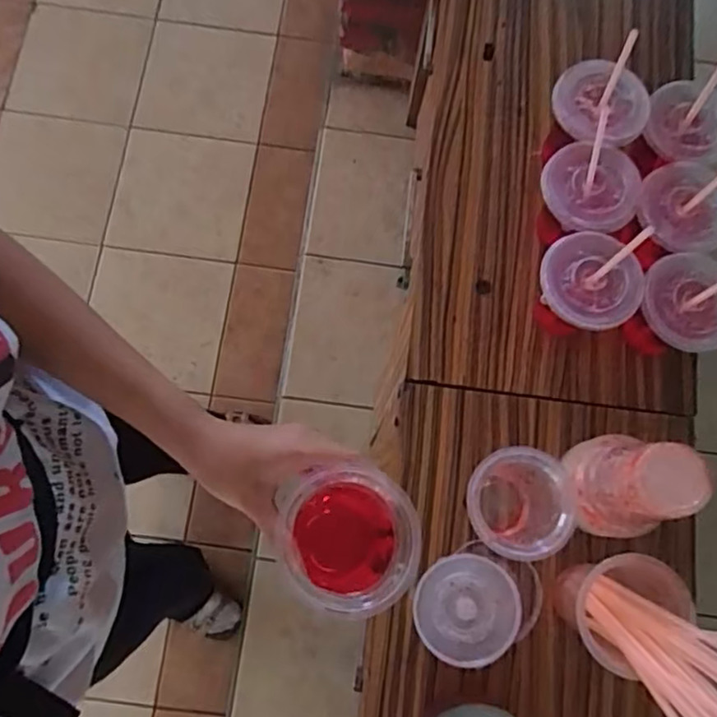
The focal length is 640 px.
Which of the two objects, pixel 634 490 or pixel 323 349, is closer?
pixel 634 490

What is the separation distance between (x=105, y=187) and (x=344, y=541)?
1237 millimetres

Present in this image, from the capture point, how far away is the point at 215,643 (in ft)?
4.05

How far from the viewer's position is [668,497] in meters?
0.48

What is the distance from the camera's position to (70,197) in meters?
1.40

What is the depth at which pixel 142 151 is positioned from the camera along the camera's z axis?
147.5cm

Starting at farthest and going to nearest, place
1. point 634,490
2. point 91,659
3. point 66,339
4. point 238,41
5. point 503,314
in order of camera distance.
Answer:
point 238,41, point 503,314, point 634,490, point 91,659, point 66,339

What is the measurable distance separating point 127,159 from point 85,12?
38.1cm

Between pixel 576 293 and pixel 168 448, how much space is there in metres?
0.39

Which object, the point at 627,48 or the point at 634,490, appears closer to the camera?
the point at 634,490

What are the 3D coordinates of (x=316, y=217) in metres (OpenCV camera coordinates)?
(-0.093, -0.310, 1.405)

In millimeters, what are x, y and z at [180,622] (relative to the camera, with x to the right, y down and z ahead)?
(-345, 512, 1240)

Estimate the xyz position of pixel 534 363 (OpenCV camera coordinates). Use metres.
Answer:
(0.182, 0.006, 0.665)

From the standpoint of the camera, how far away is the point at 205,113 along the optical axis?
152.1cm

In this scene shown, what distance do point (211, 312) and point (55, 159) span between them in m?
0.49

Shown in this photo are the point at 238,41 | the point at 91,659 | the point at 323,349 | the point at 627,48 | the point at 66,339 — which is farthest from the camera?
the point at 238,41

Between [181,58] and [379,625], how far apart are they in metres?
1.42

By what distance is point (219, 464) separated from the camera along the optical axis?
0.41m

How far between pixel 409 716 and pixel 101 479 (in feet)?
1.14

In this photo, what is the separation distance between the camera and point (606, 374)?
66.7cm

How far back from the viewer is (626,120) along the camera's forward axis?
2.062 feet

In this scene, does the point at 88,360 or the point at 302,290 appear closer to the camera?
the point at 88,360

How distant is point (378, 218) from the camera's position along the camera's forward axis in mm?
1384
